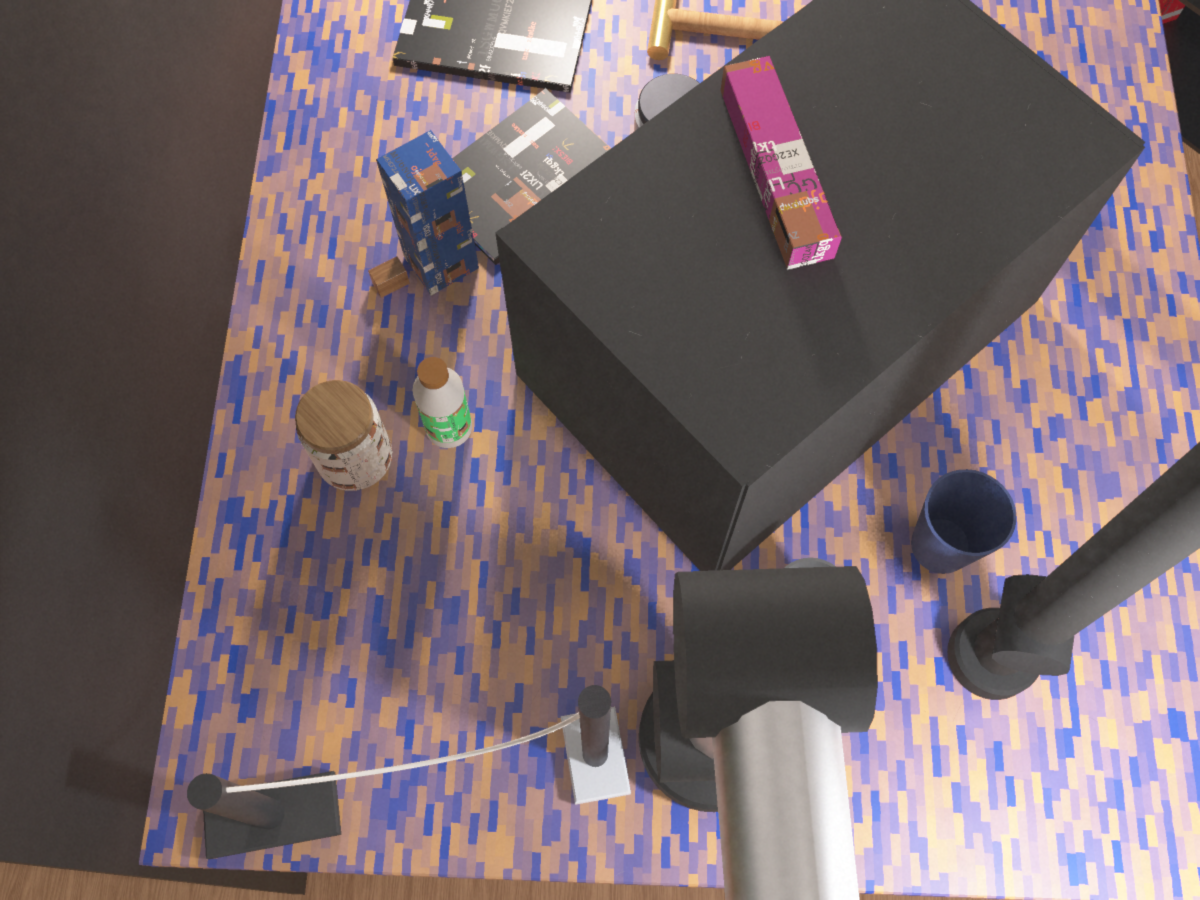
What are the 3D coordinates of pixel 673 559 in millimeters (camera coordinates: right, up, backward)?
(78, -116, -1282)

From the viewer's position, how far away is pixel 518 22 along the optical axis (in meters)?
1.523

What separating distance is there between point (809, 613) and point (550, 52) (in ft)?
3.222

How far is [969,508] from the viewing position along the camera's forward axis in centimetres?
125.6

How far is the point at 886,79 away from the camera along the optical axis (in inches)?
45.12

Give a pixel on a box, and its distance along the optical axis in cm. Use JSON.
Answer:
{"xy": [779, 163], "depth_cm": 106.8}

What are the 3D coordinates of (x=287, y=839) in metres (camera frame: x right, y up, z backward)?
(-0.300, -0.374, -1.163)

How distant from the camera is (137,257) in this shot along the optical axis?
3.659ft

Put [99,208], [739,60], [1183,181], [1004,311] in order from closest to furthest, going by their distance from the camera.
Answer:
[99,208], [739,60], [1004,311], [1183,181]

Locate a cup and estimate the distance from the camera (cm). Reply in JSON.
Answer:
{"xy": [962, 521], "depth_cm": 128.1}

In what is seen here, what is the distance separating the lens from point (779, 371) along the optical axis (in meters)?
1.034

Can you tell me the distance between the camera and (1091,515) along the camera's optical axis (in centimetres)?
130.1

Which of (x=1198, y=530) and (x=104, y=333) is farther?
(x=104, y=333)

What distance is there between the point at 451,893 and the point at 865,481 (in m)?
0.970

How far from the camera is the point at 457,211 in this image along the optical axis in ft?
4.215

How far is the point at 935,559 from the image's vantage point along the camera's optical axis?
123.0cm

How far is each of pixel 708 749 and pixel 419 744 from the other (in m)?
0.340

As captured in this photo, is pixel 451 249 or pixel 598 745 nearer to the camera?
pixel 598 745

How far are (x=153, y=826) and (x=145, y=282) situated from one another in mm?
526
